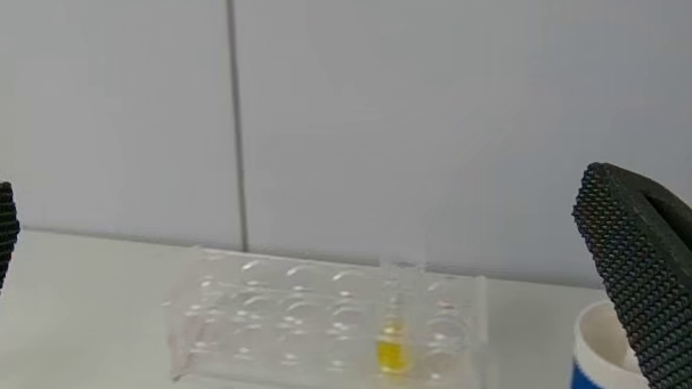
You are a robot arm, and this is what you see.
- What distance is there between pixel [531, 331] and pixel [440, 176]?
A: 0.295 m
B: 0.577 m
C: 0.151 m
D: 1.127 m
- C
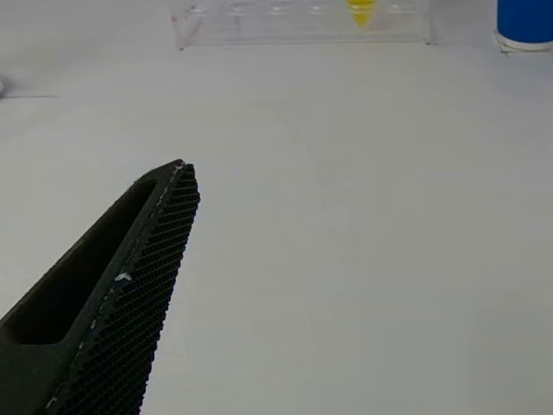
- What distance is there between pixel [331, 236] and pixel [28, 40]?
A: 0.424 m
B: 0.657 m
C: 0.274 m
- A
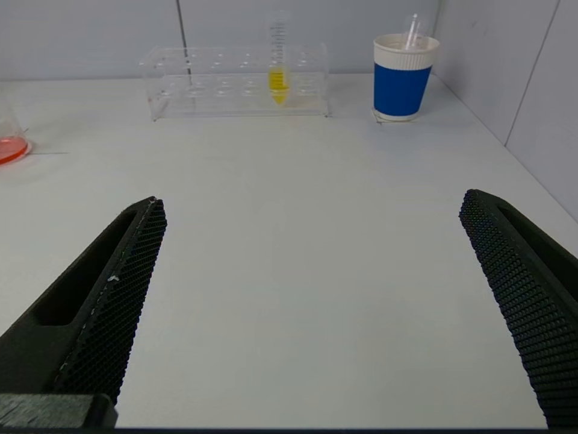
- What distance is there between pixel [392, 135] and pixel [536, 181]?
A: 0.160 m
B: 0.402 m
C: 0.254 m
- A
